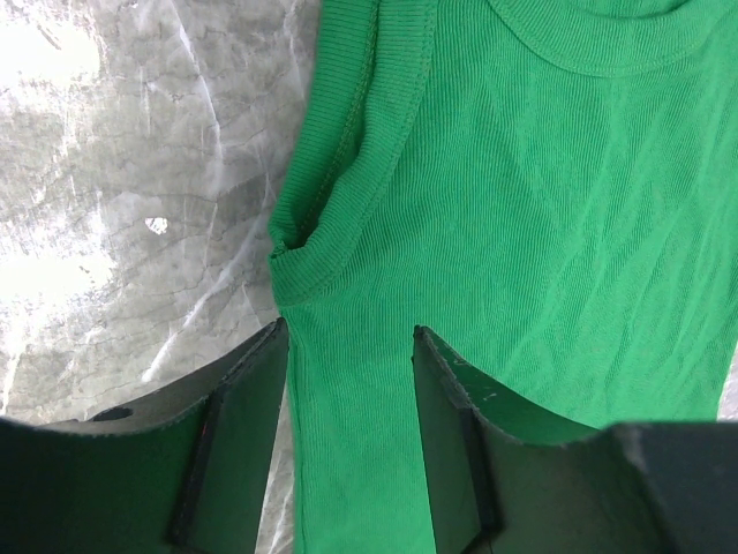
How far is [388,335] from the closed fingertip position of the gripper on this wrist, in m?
0.074

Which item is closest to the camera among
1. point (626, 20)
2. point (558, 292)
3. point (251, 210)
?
point (251, 210)

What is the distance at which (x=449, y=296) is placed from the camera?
226 millimetres

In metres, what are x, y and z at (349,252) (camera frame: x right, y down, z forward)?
(-0.007, -0.011, 0.181)

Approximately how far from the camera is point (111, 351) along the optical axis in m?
0.173

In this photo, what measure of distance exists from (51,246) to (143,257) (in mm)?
28

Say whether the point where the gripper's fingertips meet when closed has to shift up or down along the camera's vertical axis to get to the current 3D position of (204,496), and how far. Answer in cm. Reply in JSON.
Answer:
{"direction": "down", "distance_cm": 2.0}

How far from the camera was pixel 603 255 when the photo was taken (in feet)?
0.859

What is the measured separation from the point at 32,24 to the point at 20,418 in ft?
0.449

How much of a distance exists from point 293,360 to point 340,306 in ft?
0.105

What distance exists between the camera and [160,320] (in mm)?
176

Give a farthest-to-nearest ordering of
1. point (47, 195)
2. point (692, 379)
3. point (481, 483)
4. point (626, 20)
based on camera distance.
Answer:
point (692, 379) > point (626, 20) > point (47, 195) > point (481, 483)

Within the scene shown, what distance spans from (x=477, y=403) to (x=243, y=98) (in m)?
0.128

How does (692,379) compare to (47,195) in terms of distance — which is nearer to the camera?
(47,195)

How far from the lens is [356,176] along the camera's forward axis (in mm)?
176

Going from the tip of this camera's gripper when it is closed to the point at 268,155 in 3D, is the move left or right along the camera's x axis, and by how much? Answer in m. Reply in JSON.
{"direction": "left", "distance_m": 0.031}

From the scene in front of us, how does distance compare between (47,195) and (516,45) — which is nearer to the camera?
(47,195)

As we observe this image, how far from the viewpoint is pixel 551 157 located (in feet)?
0.709

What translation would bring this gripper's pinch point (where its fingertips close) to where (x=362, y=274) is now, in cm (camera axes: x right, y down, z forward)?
(0.4, -2.0, 5.1)

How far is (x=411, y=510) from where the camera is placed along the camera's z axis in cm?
29.0

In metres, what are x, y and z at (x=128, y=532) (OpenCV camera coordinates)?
(-0.032, 0.034, 0.059)

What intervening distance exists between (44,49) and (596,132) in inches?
8.87

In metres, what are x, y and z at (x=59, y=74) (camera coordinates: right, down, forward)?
(-0.092, -0.061, 0.133)

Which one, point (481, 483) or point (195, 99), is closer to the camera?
point (481, 483)

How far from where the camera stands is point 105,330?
169 millimetres

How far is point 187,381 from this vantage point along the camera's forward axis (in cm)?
9.4

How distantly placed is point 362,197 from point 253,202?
0.138ft
